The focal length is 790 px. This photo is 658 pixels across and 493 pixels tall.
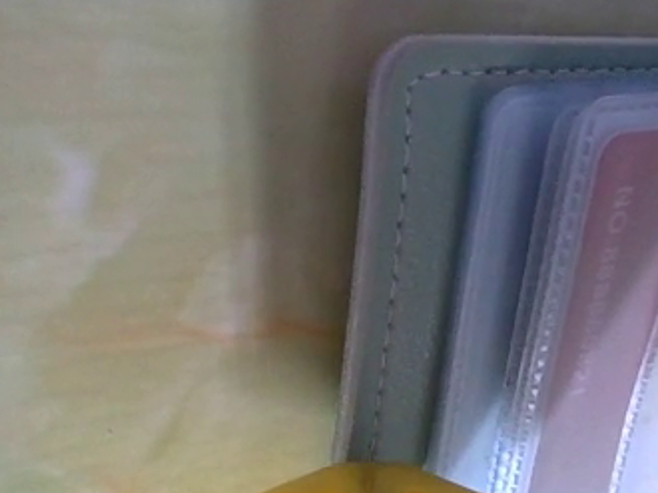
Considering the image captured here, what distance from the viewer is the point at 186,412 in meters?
0.09

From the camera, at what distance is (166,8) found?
0.07 meters

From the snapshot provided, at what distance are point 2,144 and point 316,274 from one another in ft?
0.12

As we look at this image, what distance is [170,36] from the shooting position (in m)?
0.07

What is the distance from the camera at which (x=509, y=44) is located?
84 millimetres

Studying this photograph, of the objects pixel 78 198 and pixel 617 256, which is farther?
pixel 617 256

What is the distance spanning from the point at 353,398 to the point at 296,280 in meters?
0.02

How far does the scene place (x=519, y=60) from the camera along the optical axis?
85 mm

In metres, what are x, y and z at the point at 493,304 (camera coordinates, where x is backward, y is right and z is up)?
(-0.092, 0.019, -0.007)

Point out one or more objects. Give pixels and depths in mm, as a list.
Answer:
- red card [619, 312]: 98 mm
- card holder [409, 274]: 88 mm

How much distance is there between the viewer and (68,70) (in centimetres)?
6.7

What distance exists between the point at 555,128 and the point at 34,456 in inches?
2.52

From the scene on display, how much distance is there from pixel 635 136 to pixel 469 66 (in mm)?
22

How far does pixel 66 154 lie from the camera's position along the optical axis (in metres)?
0.07

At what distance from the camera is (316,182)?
82mm

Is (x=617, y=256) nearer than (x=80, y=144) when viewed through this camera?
No

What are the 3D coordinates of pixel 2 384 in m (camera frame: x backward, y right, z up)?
(-0.076, -0.031, -0.013)
